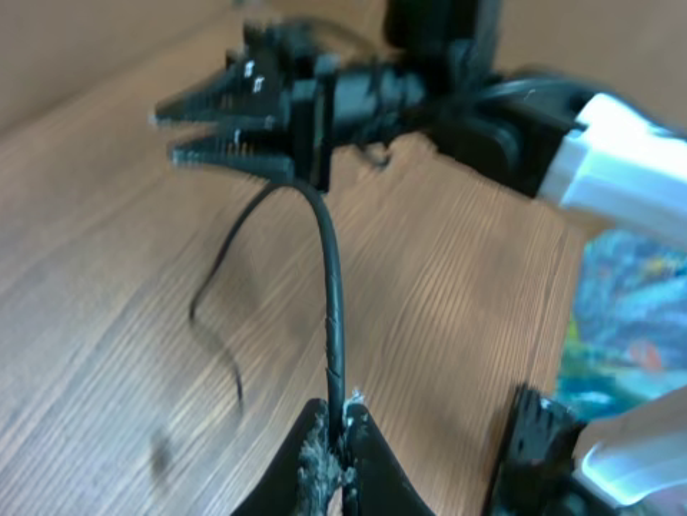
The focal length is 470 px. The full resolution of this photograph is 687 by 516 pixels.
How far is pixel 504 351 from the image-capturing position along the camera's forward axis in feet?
2.286

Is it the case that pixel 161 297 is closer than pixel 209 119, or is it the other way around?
pixel 209 119

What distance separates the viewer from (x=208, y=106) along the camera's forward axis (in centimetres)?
27.9

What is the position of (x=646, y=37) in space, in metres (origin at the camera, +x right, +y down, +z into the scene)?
(0.456, -0.331, 0.694)

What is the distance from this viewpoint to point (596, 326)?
1.100 metres

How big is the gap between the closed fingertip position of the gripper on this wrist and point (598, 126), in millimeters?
253

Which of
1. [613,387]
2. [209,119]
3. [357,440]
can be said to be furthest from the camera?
[613,387]

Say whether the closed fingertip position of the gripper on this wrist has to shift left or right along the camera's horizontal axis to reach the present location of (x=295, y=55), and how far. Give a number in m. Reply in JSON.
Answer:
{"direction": "left", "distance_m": 0.028}

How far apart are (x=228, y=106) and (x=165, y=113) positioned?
3.8cm

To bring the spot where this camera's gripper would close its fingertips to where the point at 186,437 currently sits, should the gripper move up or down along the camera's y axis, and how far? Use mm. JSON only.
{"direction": "down", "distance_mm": 153}

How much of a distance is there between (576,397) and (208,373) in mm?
1064

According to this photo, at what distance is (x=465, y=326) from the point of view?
692mm

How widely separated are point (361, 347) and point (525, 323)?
0.300 m

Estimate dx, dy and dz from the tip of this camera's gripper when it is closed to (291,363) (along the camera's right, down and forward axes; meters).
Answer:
(-0.062, 0.093, 0.468)

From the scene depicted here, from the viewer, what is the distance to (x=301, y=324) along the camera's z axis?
23.34 inches

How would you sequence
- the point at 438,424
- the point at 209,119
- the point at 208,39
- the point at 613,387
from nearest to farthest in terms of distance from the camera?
1. the point at 209,119
2. the point at 438,424
3. the point at 208,39
4. the point at 613,387

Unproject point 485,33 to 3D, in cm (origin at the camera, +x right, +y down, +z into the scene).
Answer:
(9.1, -14.3, 29.6)

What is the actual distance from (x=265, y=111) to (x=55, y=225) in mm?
394

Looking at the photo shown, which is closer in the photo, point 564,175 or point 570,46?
point 564,175

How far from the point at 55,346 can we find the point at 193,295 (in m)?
0.151

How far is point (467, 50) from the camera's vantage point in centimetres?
29.0

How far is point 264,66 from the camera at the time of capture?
289mm

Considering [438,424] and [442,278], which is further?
[442,278]

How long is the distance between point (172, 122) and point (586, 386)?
4.288ft

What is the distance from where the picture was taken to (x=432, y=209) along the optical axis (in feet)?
2.585

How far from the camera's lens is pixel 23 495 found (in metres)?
0.409

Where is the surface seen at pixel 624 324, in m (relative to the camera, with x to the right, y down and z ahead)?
(0.641, 0.152, 1.053)
